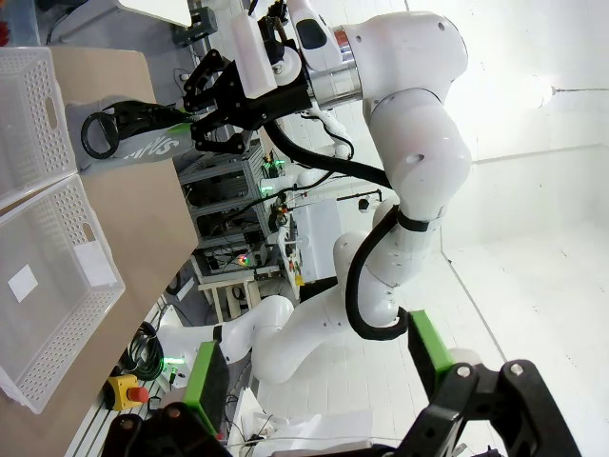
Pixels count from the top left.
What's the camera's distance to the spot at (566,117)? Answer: 2.70 meters.
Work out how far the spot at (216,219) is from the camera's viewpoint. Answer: 2.68 meters.
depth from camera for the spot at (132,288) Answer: 0.68 meters.
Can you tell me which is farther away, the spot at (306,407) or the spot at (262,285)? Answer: The spot at (262,285).
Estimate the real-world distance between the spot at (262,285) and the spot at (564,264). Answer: 2.84 meters.
